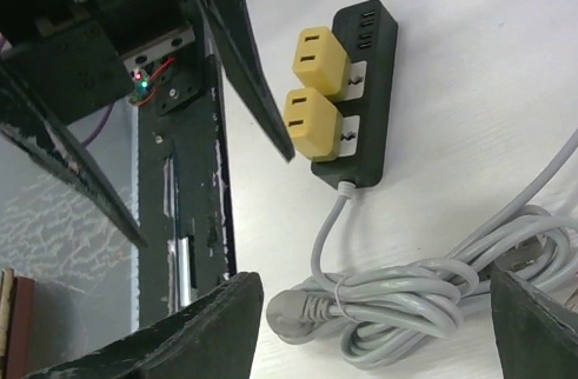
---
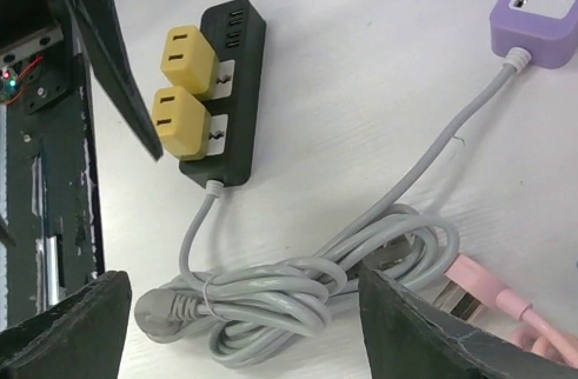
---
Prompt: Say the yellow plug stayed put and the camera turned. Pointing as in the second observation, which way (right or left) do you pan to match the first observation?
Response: Left.

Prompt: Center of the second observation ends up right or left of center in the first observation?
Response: Right.

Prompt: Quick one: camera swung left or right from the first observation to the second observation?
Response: Right.

